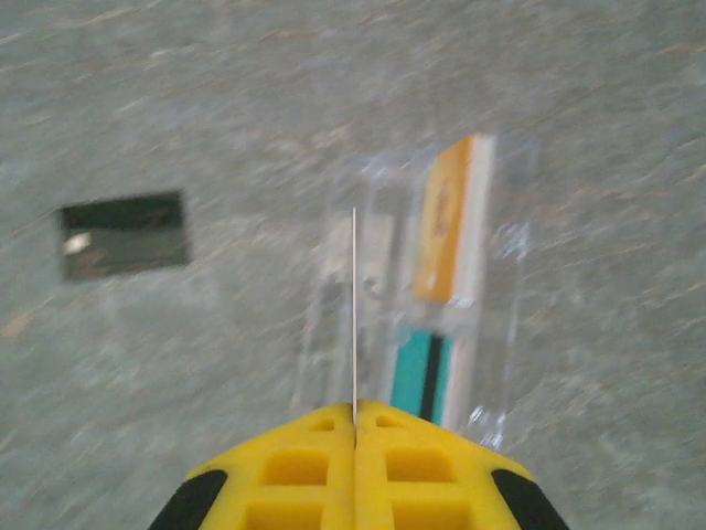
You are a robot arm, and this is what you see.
(1) If fog creeps into the image from the bottom edge, which of the orange-red card at (447, 236) or the teal card at (413, 375) is swallowed first?
[A] the orange-red card [B] the teal card
Solution: [B]
(2) If you stood facing the lens, would the orange-red card at (447, 236) be on your right compared to the black credit card at (121, 235)?
[A] yes [B] no
Solution: [B]
(3) If I crop a thin strip at a time from the left side, which of the black credit card at (121, 235) or the teal card at (413, 375) stays in the picture longer?
[A] the teal card [B] the black credit card
Solution: [A]
(4) Which of the teal card at (413, 375) or the orange-red card at (447, 236) has the larger y coordinate if y increases upward in the image?
[A] the teal card [B] the orange-red card
Solution: [B]
